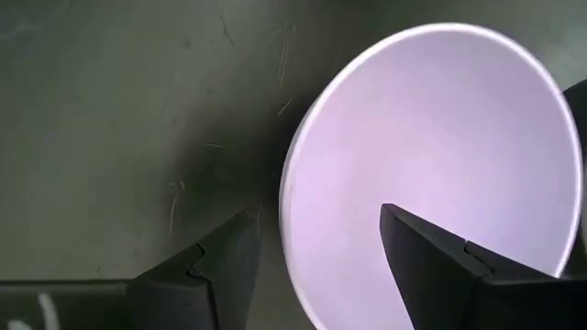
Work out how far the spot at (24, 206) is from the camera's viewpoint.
Maybe 15.6 cm.
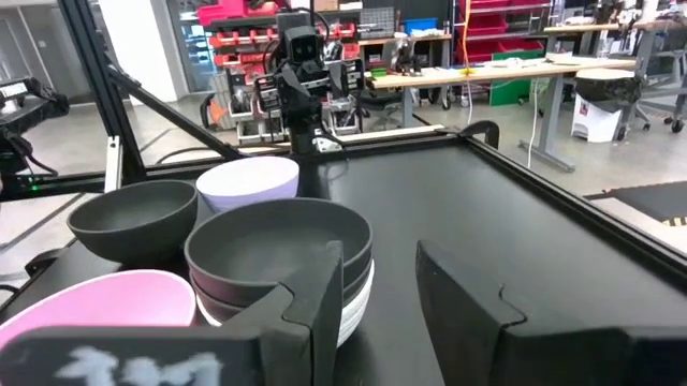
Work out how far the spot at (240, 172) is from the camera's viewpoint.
Maybe 54.9 cm.
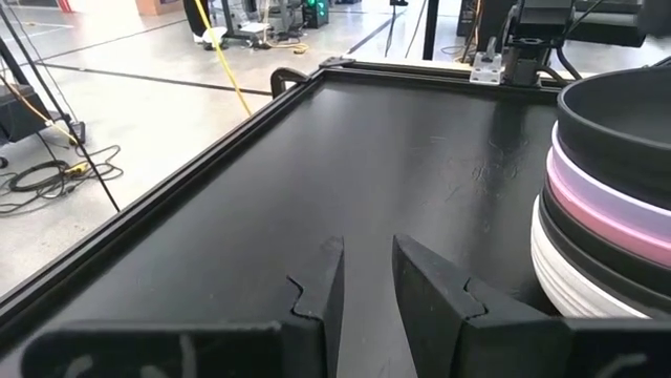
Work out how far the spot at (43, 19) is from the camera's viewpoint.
Maybe 517.2 cm.
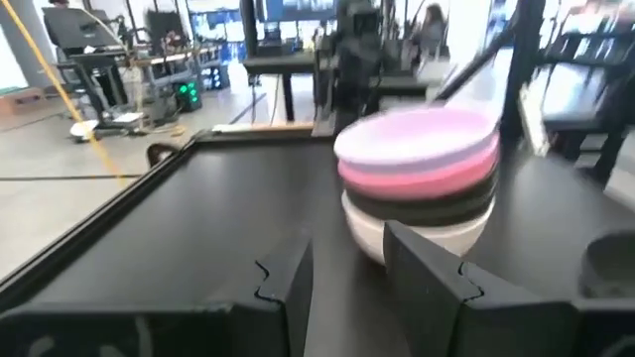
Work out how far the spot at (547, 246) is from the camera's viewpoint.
Maybe 36.7 cm.
